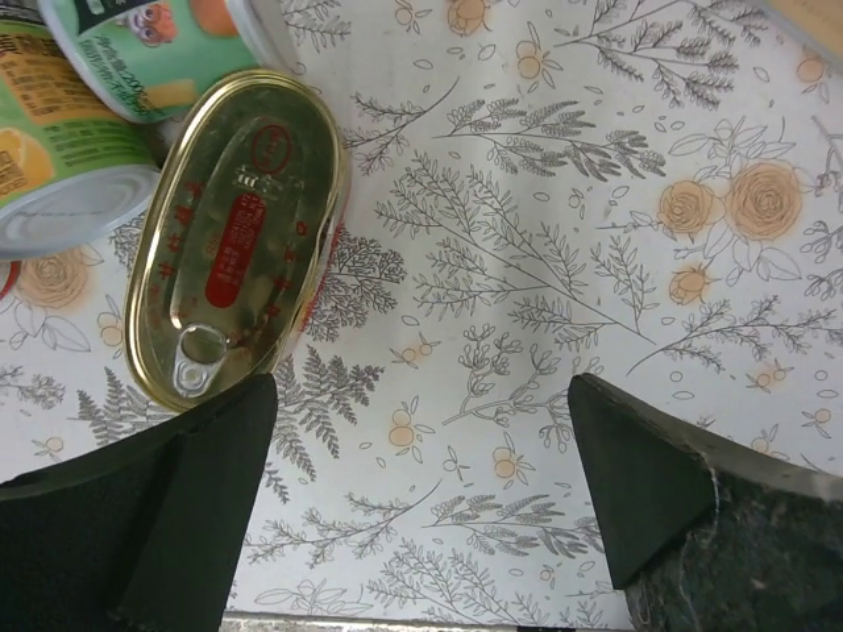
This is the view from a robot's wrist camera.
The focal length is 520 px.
The TCP must translate sideways to align with the white lid located at column 77, row 210, by 140 mm to the left.
The fingertips would come level with the gold oval tin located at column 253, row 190 after a forward move of 95 mm.
Measured sideways from the fingers, the position of the gold oval tin is 70 mm to the left.
Along the gripper's pointing direction, the white lid located at column 77, row 210 lies ahead of the fingertips by 84 mm.
